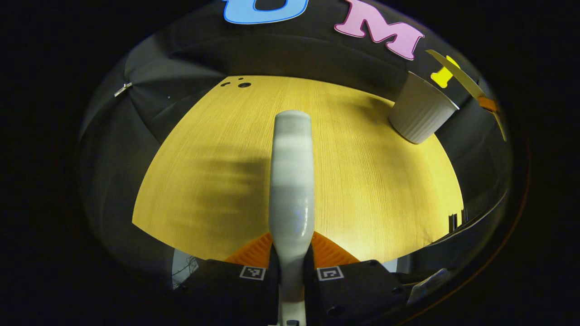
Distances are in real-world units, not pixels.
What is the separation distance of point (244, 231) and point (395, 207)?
0.32 metres

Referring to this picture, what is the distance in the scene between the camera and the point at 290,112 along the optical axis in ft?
0.45

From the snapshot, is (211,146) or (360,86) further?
(360,86)

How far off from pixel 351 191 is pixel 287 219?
8.52 inches

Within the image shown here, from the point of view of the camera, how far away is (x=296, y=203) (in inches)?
4.21

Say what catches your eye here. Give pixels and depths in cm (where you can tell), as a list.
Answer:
- wooden worktop (362, 180): 29.1 cm
- small broom (292, 180): 11.3 cm
- garbage bin (421, 113)

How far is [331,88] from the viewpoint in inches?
20.86

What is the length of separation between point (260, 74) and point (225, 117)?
1.280 feet

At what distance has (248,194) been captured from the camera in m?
0.26

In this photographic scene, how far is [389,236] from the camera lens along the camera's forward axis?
0.22 metres

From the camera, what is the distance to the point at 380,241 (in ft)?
0.70

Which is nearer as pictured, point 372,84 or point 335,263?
point 335,263

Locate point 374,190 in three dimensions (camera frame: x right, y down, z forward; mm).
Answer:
(190, 62, 279)

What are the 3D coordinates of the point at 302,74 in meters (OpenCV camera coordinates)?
(0.062, -0.477, 0.540)

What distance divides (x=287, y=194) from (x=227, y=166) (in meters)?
0.22

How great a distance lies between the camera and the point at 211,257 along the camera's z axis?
0.18 metres

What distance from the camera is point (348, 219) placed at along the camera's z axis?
24.3cm

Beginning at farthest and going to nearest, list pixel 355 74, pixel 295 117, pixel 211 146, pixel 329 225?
pixel 355 74, pixel 211 146, pixel 329 225, pixel 295 117
